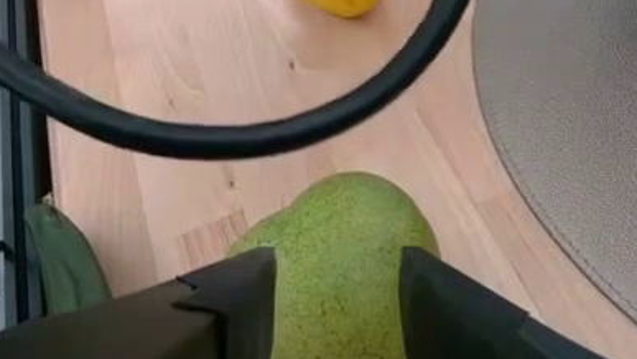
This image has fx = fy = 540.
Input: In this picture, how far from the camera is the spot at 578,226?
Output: 22.1 cm
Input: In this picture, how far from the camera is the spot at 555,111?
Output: 24.9 cm
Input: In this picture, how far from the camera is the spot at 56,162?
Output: 29.0 cm
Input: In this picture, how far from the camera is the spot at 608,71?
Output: 25.4 cm
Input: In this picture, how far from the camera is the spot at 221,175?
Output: 26.6 cm
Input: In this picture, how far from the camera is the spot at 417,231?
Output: 16.5 cm
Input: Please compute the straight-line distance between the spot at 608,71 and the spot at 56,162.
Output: 28.3 cm
